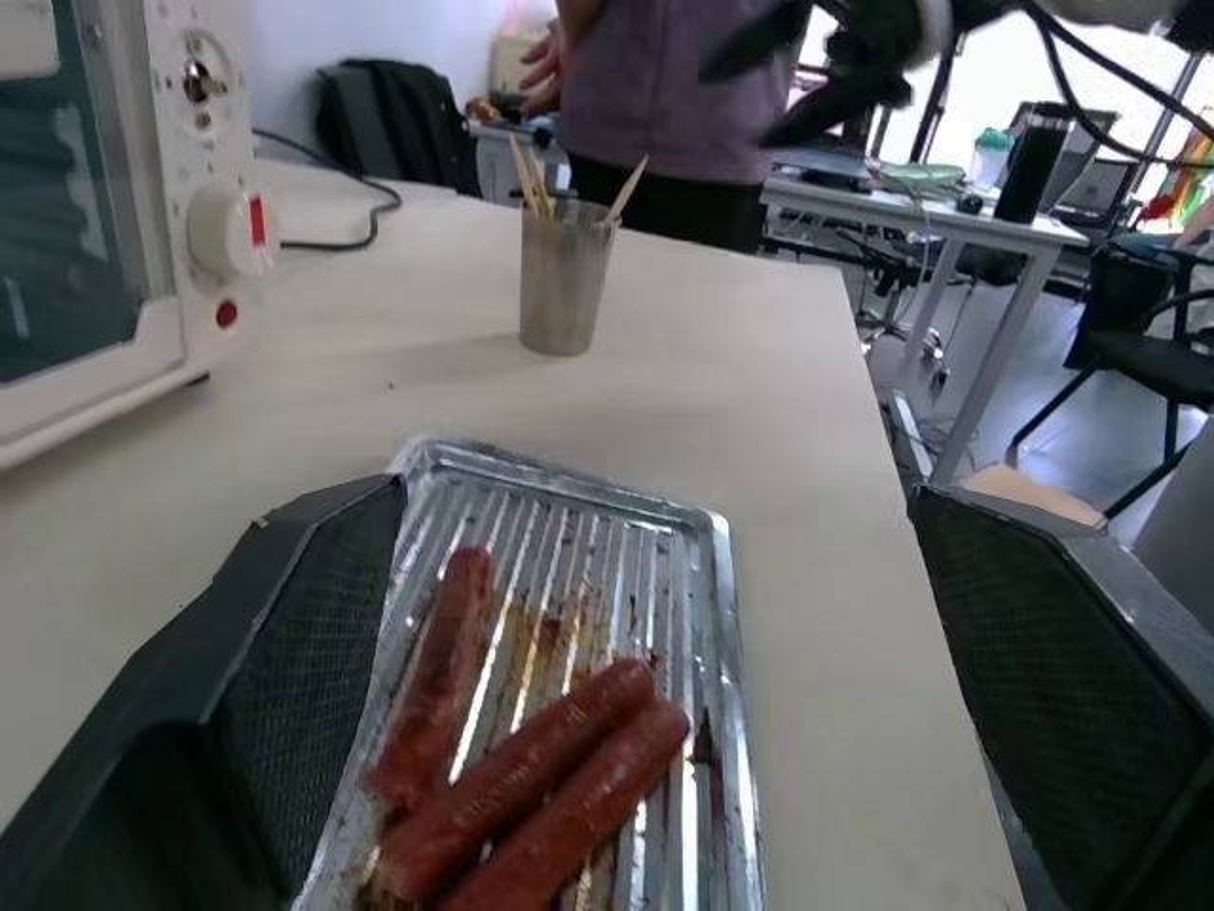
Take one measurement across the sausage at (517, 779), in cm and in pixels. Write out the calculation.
Physical span ~ 1.7 cm
Opposite edges: (491, 750), (536, 801)
Span in pixels = sqrt((536 - 491)**2 + (801 - 750)**2) = 68 px
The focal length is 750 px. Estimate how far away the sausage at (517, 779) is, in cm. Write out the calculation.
Depth = focal length * physical span / span in pixels = 750 * 1.7 / 68 = 18.8 cm
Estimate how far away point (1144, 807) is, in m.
0.061
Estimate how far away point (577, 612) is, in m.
0.267
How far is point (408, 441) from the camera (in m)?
0.335
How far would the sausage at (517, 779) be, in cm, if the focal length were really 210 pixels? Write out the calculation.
Depth = focal length * physical span / span in pixels = 210 * 1.7 / 68 = 5.2 cm
